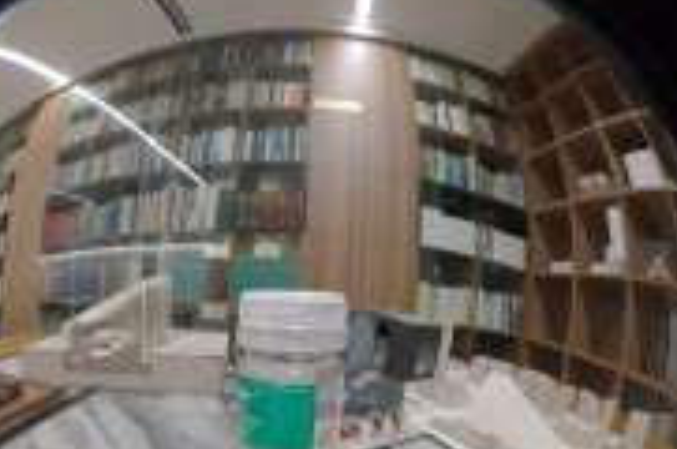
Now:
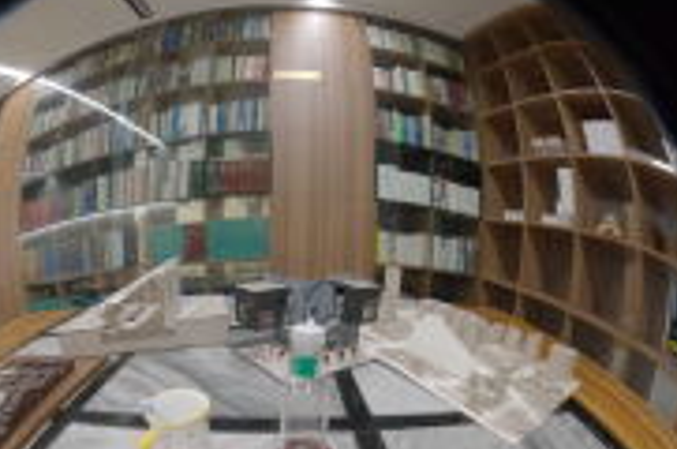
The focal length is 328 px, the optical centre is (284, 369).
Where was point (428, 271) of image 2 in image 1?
[470, 330]
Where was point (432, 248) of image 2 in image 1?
[475, 304]
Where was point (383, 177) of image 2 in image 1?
[427, 221]
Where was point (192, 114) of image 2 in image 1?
[226, 139]
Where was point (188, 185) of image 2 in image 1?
[216, 215]
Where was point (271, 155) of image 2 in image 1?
[307, 189]
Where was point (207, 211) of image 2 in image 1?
[234, 246]
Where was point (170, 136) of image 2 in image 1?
[201, 161]
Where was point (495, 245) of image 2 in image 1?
[540, 301]
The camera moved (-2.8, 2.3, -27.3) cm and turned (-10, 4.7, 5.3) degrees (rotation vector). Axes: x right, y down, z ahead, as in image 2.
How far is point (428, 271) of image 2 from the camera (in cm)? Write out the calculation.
In image 1: (470, 330)
Lens distortion: too large to triangulate
Depth by eye ≈ 230.1 cm
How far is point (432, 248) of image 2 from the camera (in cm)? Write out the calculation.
In image 1: (475, 304)
Lens distortion: too large to triangulate
Depth by eye ≈ 221.4 cm
